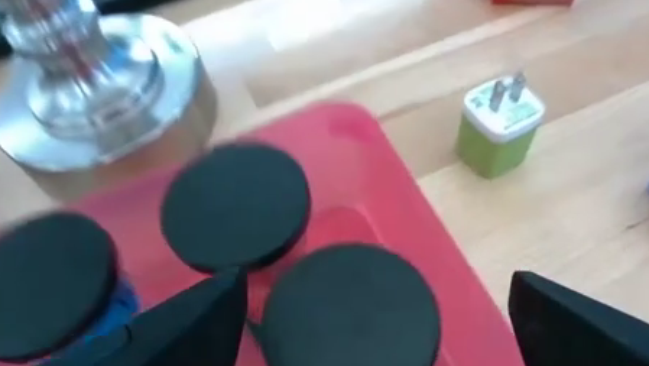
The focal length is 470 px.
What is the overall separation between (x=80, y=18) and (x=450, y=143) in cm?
21.0

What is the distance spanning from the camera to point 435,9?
344mm

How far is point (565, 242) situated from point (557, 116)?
0.279 feet

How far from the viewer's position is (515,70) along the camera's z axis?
0.301m

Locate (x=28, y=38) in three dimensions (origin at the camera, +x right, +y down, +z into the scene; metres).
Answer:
(-0.146, -0.071, 0.235)

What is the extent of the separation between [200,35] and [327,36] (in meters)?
0.096

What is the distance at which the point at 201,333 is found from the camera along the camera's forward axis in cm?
7.9

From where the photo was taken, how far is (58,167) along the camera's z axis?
0.819 ft

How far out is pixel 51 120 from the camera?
260mm

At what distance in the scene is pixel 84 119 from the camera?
0.852 ft

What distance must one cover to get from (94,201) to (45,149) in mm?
87

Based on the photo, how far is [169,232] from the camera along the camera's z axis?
0.441 ft

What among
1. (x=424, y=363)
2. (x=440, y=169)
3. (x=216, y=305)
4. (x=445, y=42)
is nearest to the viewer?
(x=216, y=305)

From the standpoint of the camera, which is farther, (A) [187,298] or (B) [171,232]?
(B) [171,232]

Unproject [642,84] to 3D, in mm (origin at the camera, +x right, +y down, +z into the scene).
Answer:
(194, -60, 283)

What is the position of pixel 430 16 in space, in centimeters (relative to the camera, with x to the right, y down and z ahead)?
(7.6, -11.9, 34.0)

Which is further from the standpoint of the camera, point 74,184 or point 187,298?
point 74,184

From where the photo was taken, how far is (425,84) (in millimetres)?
302

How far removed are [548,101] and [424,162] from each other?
0.089 m

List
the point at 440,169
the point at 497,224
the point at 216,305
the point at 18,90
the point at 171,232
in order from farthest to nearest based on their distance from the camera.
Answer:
1. the point at 18,90
2. the point at 440,169
3. the point at 497,224
4. the point at 171,232
5. the point at 216,305

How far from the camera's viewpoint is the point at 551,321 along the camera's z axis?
0.086 m

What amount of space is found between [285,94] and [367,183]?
0.340 feet
